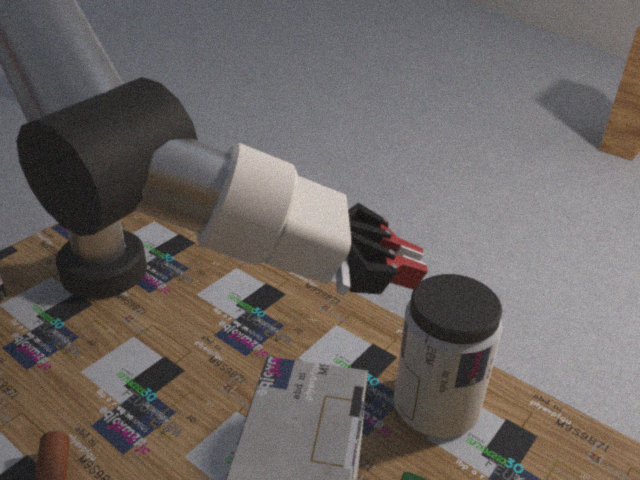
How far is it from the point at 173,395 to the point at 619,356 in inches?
53.66

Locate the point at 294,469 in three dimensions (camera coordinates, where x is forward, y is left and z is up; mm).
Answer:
(341, 14, -122)

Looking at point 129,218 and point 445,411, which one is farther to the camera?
point 129,218

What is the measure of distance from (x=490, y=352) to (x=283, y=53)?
3.02m

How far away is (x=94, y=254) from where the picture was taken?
719mm

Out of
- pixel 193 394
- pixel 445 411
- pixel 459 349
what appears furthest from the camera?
pixel 193 394

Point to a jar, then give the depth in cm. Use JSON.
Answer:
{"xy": [447, 354], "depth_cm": 52.3}

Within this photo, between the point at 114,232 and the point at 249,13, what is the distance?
344.6cm

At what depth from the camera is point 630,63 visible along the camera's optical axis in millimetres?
2319

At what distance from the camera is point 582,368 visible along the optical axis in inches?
62.86

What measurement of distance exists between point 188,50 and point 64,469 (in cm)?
308.5

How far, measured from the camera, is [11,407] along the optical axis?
1.996ft

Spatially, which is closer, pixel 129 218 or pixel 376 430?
pixel 376 430

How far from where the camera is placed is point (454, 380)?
53.9 cm

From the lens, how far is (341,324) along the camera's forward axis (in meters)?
0.71

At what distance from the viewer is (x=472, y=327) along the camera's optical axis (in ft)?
1.69

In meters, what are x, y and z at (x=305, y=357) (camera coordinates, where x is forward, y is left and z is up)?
(0.669, 0.015, -0.123)

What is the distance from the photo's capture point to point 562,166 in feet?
7.97
